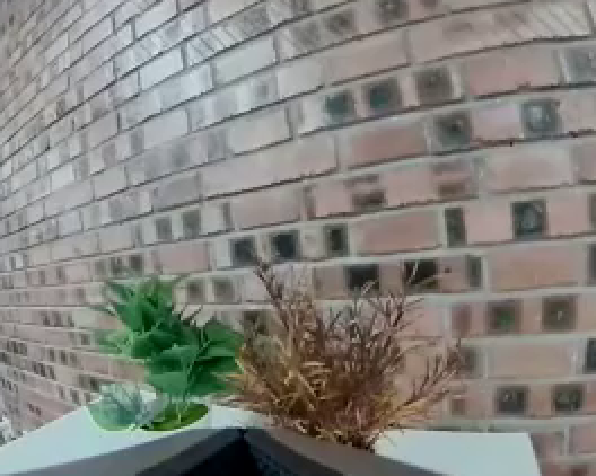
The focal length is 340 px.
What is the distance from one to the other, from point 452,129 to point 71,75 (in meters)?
0.83

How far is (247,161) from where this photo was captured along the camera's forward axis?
0.53m

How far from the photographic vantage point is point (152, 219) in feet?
2.01

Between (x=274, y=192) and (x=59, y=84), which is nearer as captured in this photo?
(x=274, y=192)

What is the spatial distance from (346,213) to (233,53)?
32.2 cm

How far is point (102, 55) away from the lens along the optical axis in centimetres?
64.1

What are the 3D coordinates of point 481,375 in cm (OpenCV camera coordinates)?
(25.3, 18.0, 42.0)

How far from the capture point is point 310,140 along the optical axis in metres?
0.49

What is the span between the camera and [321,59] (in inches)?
18.62

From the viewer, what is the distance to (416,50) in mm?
424

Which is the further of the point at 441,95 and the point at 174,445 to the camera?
the point at 441,95

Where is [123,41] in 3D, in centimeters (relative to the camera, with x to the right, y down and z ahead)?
(-35.4, -42.4, 61.6)

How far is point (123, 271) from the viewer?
657 mm

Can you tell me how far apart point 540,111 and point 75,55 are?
928 millimetres

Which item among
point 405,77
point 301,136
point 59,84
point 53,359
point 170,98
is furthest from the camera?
point 53,359

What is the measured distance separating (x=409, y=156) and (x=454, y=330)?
0.23m

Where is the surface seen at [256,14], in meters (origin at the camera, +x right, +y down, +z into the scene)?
(-0.058, -0.362, 0.503)

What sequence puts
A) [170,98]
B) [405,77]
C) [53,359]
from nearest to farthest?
[405,77] < [170,98] < [53,359]

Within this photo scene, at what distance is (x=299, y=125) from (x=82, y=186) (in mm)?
535

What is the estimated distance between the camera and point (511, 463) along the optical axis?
0.34 meters

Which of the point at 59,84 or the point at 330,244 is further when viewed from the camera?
the point at 59,84

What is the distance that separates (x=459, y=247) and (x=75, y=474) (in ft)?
1.48

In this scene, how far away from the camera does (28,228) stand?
0.81m
